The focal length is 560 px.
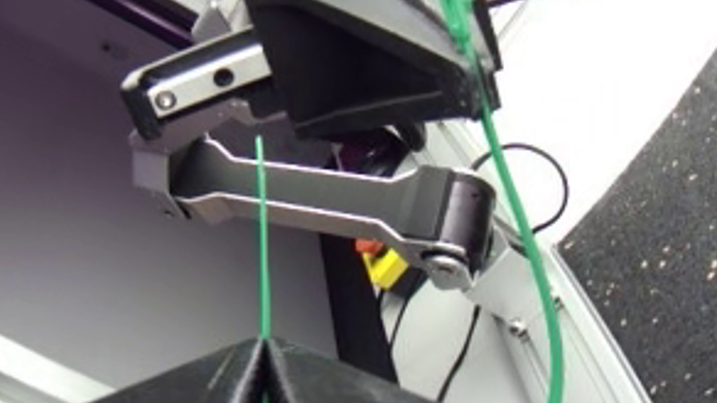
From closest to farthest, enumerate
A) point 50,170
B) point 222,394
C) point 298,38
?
1. point 222,394
2. point 298,38
3. point 50,170

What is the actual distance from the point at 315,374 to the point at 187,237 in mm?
2091

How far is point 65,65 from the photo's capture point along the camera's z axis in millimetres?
2501

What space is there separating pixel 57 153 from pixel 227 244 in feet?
2.530

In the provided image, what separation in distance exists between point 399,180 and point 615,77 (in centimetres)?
28.7

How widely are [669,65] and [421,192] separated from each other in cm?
29.5

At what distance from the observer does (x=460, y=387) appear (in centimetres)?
53.7

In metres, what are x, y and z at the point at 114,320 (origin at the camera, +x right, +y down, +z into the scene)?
(-0.702, 0.351, 1.488)

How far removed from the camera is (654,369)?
0.357 meters

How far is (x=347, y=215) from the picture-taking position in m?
0.469

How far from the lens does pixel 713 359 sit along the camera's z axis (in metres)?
0.319

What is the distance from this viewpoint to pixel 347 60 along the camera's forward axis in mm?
154

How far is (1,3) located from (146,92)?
3.044 m

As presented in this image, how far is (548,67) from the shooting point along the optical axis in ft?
2.162

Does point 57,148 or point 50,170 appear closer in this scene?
point 50,170

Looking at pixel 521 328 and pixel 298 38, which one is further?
pixel 521 328

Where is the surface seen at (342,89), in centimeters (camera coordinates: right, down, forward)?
(-0.4, -3.2, 15.9)

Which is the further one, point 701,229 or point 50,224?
point 50,224

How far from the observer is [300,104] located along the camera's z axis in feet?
0.534

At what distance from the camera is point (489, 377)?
1.669 ft

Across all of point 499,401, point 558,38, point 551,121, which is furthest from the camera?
point 558,38

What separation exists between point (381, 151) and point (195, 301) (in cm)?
117.0

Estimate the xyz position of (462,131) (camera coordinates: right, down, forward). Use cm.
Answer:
(13.5, -8.9, 70.4)
